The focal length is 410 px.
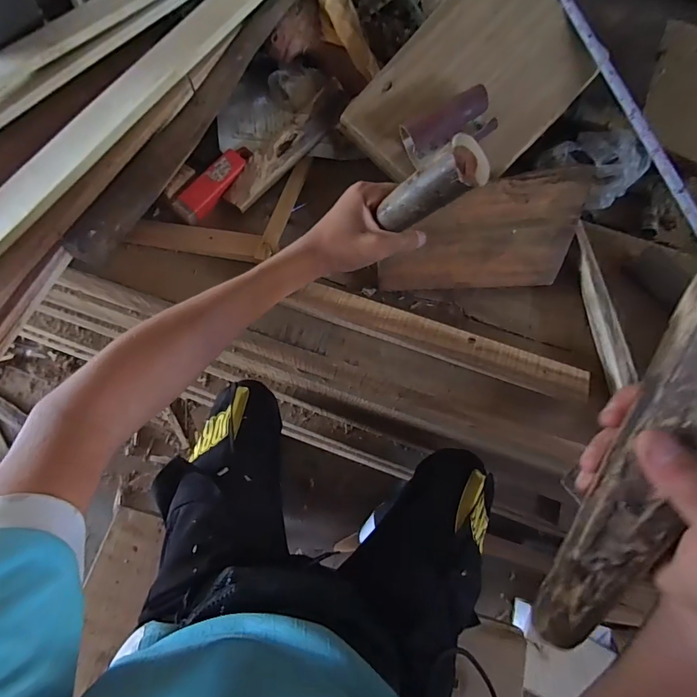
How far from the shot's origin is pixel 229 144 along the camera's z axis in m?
0.515

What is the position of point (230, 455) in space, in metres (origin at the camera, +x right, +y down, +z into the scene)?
(-0.151, 0.138, 0.527)

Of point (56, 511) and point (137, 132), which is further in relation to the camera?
point (137, 132)

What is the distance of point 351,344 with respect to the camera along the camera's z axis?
469 mm

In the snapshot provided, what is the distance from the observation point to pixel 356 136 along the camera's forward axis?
0.487m

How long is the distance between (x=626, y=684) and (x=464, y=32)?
23.97 inches

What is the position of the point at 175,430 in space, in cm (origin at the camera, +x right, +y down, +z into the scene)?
(-43.0, 20.4, 101.7)

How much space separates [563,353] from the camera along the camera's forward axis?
18.78 inches

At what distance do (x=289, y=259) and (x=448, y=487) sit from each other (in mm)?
386

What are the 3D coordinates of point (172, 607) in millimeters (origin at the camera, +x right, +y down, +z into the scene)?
(-174, 256, 406)

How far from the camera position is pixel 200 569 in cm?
43.4

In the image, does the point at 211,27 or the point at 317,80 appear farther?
the point at 317,80

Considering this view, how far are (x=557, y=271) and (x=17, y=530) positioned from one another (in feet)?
1.743

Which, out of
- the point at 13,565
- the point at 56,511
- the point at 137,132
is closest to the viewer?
the point at 13,565

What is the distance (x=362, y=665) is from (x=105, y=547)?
15.42 inches

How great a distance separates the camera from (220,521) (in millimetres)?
472

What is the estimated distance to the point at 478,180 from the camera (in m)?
0.268

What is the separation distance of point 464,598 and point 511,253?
41.2 centimetres

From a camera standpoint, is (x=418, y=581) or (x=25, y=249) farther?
(x=418, y=581)

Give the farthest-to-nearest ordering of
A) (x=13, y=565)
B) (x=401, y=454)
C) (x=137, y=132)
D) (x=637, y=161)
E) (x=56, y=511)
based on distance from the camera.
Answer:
1. (x=401, y=454)
2. (x=637, y=161)
3. (x=137, y=132)
4. (x=56, y=511)
5. (x=13, y=565)

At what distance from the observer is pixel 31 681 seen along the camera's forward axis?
16.2 centimetres

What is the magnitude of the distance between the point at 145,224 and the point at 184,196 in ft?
0.186

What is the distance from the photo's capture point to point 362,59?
1.688 ft
